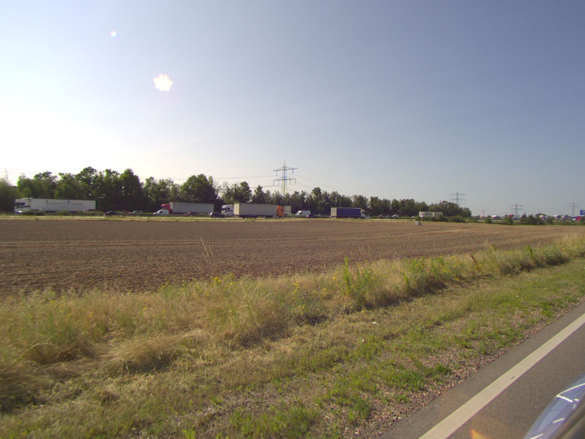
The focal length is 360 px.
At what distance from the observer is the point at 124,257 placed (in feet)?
48.5

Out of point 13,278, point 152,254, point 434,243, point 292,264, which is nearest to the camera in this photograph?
point 13,278

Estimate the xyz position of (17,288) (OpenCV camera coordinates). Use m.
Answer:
(-6.34, 1.53, 8.11)

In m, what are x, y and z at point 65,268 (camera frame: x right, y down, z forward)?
(-7.08, 1.49, 11.06)

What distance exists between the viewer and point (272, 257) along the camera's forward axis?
17.0 m

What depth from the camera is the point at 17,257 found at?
1350 cm

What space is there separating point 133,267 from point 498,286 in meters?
10.5

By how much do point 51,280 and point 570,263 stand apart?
58.3 feet

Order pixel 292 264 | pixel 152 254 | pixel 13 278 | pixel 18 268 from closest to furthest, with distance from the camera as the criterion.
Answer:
1. pixel 13 278
2. pixel 18 268
3. pixel 292 264
4. pixel 152 254

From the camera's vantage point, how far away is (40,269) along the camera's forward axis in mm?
10782

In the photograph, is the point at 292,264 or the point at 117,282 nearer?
the point at 117,282

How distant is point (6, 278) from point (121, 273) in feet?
9.20

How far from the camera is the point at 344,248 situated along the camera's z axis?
79.2 feet

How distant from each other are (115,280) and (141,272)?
4.56 feet

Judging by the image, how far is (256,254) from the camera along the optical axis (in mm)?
18258

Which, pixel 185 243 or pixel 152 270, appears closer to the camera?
pixel 152 270

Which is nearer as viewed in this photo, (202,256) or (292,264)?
(292,264)

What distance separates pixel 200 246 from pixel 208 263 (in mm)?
9211

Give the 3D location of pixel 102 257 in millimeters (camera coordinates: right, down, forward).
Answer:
(-7792, 1498, 14611)

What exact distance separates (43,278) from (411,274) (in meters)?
9.26

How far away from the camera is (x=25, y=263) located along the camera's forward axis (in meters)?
12.0

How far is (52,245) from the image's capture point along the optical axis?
1995 cm

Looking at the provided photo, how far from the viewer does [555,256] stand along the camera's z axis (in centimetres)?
1456
